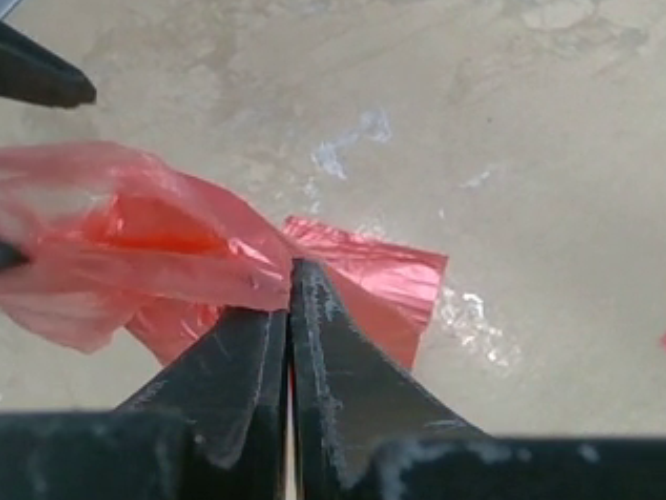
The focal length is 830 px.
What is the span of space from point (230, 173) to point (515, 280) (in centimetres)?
20.9

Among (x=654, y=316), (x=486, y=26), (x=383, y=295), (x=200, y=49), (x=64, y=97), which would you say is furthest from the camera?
(x=200, y=49)

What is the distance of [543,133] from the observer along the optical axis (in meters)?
0.502

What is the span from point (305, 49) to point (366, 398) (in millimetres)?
523

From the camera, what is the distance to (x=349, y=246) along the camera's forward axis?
519 millimetres

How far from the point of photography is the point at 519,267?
480mm

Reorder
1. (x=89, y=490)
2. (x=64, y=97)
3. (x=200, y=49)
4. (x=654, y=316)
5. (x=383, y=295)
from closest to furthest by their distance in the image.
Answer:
(x=89, y=490), (x=64, y=97), (x=654, y=316), (x=383, y=295), (x=200, y=49)

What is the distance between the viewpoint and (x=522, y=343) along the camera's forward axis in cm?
46.5

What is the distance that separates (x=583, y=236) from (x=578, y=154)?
5.1 cm

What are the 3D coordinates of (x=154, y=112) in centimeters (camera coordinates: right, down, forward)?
(-13.4, -10.4, 61.0)

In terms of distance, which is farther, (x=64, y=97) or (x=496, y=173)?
(x=496, y=173)

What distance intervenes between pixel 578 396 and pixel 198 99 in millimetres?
332

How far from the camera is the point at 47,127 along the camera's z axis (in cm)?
64.3

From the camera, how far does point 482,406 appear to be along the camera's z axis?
1.516 feet

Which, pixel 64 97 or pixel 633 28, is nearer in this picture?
pixel 64 97

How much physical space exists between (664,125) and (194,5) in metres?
0.359

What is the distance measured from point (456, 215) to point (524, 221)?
4.0 cm

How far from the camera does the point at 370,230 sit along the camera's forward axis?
51.9cm

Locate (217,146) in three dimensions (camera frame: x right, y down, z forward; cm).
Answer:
(-8.2, -7.4, 58.1)

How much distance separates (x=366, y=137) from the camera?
0.542m

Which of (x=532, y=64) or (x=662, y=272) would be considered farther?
(x=532, y=64)

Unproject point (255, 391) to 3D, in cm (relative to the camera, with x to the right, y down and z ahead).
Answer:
(-0.8, 1.5, 8.8)

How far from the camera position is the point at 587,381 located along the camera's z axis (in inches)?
17.64
